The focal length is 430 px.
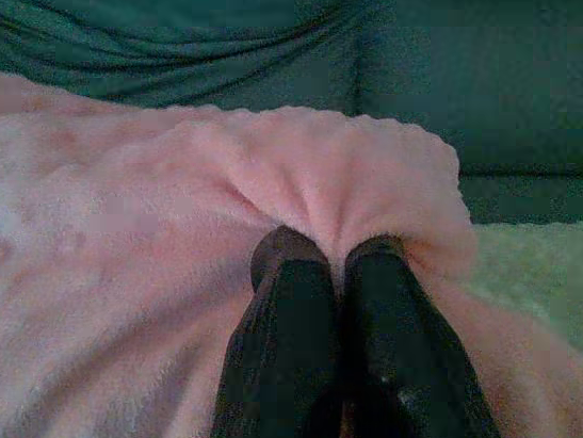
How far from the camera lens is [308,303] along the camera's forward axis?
68 millimetres

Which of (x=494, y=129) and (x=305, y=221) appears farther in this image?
(x=494, y=129)

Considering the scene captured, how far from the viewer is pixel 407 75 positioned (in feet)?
1.774

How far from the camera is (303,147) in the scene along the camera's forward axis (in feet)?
0.359

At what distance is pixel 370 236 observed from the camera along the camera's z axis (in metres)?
0.087

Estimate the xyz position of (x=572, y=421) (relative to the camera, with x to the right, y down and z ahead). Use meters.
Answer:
(0.047, 0.034, 0.072)

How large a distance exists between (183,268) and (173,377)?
0.086ft

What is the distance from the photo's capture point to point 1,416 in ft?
0.258

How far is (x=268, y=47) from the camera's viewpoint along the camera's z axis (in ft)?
1.711

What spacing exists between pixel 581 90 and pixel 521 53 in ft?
0.288

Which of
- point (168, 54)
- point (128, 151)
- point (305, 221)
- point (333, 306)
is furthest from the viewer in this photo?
point (168, 54)

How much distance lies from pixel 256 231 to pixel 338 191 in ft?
0.073

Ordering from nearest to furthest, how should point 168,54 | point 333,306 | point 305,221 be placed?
point 333,306 < point 305,221 < point 168,54

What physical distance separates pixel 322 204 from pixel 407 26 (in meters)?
0.518

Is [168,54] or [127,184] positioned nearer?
[127,184]

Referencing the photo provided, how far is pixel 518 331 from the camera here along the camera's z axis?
0.290 ft

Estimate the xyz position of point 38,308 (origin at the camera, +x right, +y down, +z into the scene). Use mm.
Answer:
(-57, 20, 97)

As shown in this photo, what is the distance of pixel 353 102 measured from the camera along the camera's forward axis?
1.876 feet

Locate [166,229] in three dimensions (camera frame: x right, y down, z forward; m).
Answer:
(-0.031, 0.003, 0.108)

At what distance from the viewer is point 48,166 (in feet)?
0.422

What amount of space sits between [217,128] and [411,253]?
6.5 cm

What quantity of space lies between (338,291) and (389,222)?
0.021 metres

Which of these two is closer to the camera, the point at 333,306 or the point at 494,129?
the point at 333,306
